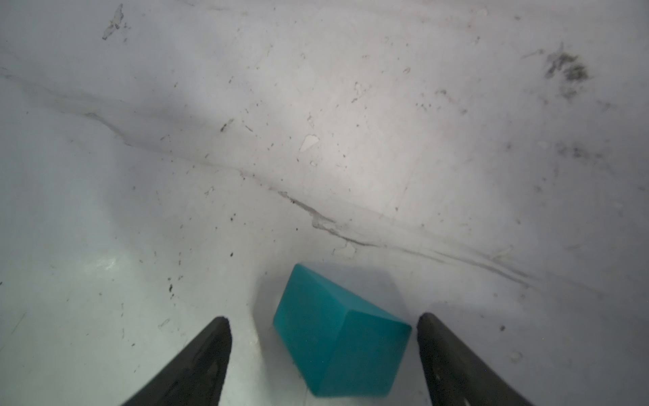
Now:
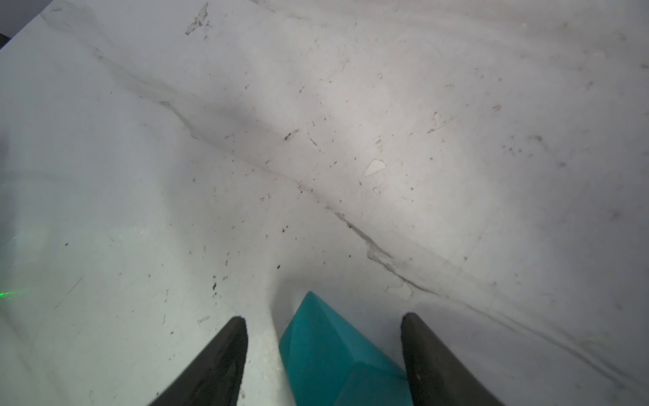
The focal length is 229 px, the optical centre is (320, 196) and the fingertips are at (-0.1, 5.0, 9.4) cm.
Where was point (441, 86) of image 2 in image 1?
[358, 57]
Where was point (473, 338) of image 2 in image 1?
[411, 277]
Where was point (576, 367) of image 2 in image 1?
[492, 280]
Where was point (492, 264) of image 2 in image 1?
[418, 209]
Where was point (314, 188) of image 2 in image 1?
[255, 172]
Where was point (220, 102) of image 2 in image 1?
[150, 104]
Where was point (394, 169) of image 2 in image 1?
[326, 141]
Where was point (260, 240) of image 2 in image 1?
[210, 232]
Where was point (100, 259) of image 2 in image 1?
[43, 290]
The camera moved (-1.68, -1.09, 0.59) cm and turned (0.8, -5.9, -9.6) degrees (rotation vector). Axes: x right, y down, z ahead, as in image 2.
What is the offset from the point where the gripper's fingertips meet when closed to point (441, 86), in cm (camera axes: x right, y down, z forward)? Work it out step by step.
In image 1: (358, 57)
Lens distortion: small
Corrected for the turn = (358, 57) rotated by (-0.8, 5.9, 9.6) degrees = (405, 68)
Disparity in x = 405 - 441 = -36 px
Pixels from centre = 405 - 320 = 85 px
Depth = (focal length × move right - pixels from centre × move ahead) / disparity = (229 × (-1.68) - 85 × 0.59) / (-36) = (-384.72 - 50.15) / (-36) = -434.87 / (-36) = 12.1 cm
Right of the camera ≈ 6.4 cm
Down from the camera ≈ -5.5 cm
From the fingertips = (right, down, depth) - fingertips = (6.4, -5.5, 12.1) - (-0.1, 5.0, 9.4) = (6.5, -10.5, 2.7) cm
If I closed now, would that point be between the fingertips? no
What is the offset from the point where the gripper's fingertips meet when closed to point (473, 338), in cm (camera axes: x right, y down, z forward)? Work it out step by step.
In image 1: (411, 277)
Lens distortion: small
Corrected for the turn = (411, 277) rotated by (-0.8, 5.9, 9.6) degrees = (424, 301)
Disparity in x = 424 - 473 = -49 px
Pixels from centre = 424 - 320 = 104 px
Depth = (focal length × move right - pixels from centre × move ahead) / disparity = (229 × (-1.68) - 104 × 0.59) / (-49) = (-384.72 - 61.36) / (-49) = -446.08 / (-49) = 9.1 cm
Right of the camera ≈ 6.1 cm
Down from the camera ≈ 5.3 cm
From the fingertips = (right, down, depth) - fingertips = (6.1, 5.3, 9.1) - (-0.1, 5.0, 9.4) = (6.2, 0.3, -0.3) cm
If I closed now, would that point be between the fingertips? no
